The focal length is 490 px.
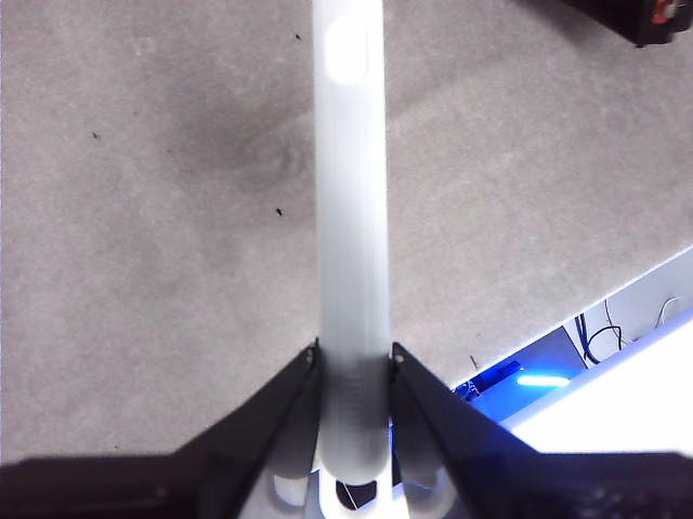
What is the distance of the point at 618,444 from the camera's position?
0.321 m

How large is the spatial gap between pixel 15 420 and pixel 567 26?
0.441 metres

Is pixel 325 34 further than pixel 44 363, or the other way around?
pixel 44 363

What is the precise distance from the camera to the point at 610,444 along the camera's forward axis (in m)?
0.321

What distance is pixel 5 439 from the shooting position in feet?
0.924

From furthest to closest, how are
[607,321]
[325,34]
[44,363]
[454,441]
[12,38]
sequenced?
[607,321]
[12,38]
[44,363]
[325,34]
[454,441]

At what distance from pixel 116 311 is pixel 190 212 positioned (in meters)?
0.074

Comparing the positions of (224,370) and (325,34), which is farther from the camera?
(224,370)

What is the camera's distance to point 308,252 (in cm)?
31.3

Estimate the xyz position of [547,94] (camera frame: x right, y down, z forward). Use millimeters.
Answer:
(135, -116, 346)

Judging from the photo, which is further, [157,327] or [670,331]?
[670,331]

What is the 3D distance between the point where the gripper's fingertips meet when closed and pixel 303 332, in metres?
0.177

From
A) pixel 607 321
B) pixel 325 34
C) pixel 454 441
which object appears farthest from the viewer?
pixel 607 321

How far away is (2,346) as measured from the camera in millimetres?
288

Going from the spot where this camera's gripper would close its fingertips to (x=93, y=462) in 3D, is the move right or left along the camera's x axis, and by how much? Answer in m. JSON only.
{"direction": "left", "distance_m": 0.030}

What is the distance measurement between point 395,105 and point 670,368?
0.847 ft

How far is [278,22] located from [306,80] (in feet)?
0.148

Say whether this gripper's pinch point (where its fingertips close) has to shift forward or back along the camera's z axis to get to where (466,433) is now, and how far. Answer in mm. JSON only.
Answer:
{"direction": "back", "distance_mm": 48}

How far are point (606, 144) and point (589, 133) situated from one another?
0.014 meters

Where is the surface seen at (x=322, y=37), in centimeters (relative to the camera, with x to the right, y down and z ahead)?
(-0.8, -5.3, 11.7)

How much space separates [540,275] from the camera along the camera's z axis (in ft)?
1.074

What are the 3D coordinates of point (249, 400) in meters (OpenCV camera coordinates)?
(-0.021, 0.028, 0.097)

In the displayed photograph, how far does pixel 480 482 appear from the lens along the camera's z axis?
66mm

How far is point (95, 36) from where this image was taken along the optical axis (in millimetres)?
321

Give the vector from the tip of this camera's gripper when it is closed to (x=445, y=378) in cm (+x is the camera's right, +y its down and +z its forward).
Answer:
(5.8, 4.9, 17.9)

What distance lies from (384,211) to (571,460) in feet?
0.239

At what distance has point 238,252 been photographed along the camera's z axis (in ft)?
1.012
